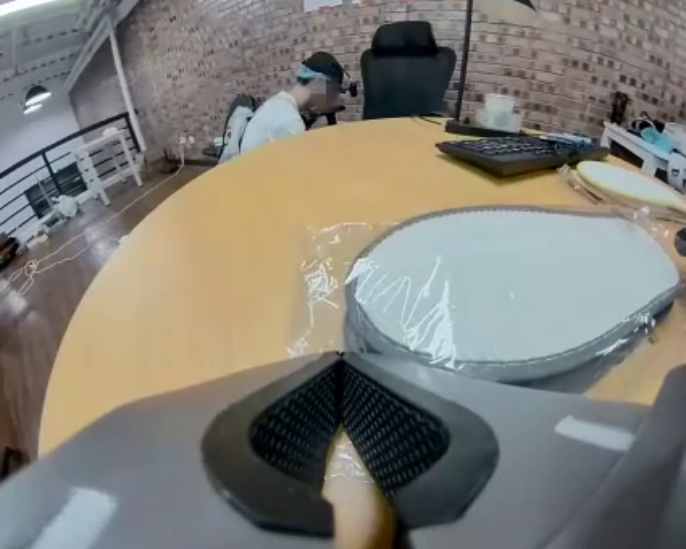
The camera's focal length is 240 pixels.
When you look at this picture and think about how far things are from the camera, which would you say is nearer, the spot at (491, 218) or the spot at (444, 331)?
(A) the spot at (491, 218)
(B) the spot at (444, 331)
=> (B) the spot at (444, 331)
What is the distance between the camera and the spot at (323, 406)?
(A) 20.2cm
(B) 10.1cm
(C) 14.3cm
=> (B) 10.1cm
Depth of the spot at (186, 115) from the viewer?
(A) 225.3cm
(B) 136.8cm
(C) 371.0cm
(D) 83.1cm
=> (A) 225.3cm
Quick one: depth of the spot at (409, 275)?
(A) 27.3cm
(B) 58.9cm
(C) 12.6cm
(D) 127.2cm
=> (C) 12.6cm
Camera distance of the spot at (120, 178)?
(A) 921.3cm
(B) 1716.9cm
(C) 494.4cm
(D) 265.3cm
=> (D) 265.3cm
